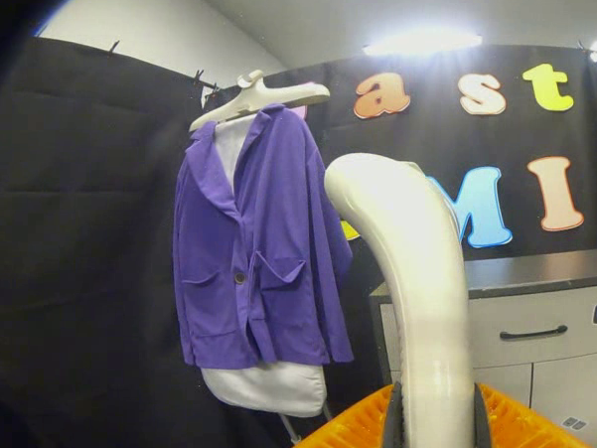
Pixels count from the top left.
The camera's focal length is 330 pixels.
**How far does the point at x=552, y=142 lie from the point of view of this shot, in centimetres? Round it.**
80

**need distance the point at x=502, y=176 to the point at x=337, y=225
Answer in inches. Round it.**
26

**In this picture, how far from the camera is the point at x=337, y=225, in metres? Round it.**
0.62

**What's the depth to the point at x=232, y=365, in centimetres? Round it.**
60

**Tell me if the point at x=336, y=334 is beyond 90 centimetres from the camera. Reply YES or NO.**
NO

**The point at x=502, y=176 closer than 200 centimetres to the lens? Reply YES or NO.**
YES

